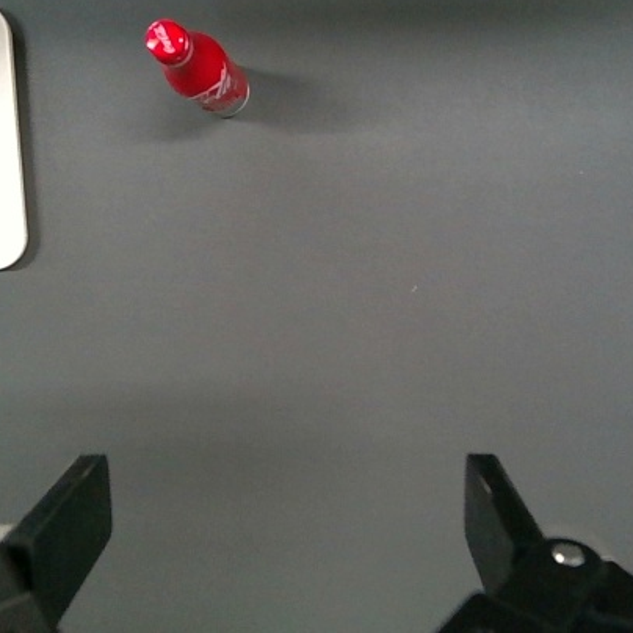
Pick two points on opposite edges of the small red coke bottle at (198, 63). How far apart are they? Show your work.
Physical size ≈ 5.1 cm
Edges: (173, 89), (219, 43)
Size in the image = √((219 - 173)² + (89 - 43)²) = 65 px
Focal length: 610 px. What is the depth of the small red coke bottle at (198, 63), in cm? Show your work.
Distance = focal length × physical size / size in the image = 610 × 5.1 / 65 = 47.9 cm
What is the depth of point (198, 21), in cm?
58.5
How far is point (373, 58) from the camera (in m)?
0.58
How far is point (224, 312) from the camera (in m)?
0.60
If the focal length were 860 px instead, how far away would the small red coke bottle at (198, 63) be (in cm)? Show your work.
Distance = focal length × physical size / size in the image = 860 × 5.1 / 65 = 67.5 cm
